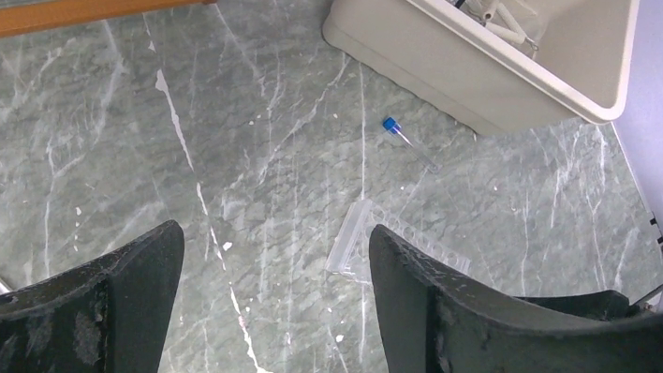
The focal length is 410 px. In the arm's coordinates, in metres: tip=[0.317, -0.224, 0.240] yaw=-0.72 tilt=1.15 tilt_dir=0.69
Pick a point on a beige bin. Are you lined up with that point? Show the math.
Beige bin: at (507, 91)
Spot straight below the gripper: (197, 257)
Error right in the picture ≈ 0.267 m
Error up in the picture ≈ 0.160 m
Picture right, in the arm's axes = (cos(yaw), sin(yaw)) = (cos(-0.72), sin(-0.72)) = (0.752, -0.659)
Picture up, in the arm's axes = (-sin(yaw), cos(yaw)) = (0.659, 0.752)
Move = error right × picture right + error up × picture up = 0.267 × (0.752, -0.659) + 0.160 × (0.659, 0.752) = (0.306, -0.056) m
Target = tip + move = (0.317, -0.224) + (0.306, -0.056) = (0.623, -0.280) m
Distance to move = √(0.306² + (-0.056)²) = 0.311 m
Lined up (within 0.02 m)? 0.311 ≥ 0.02, so no
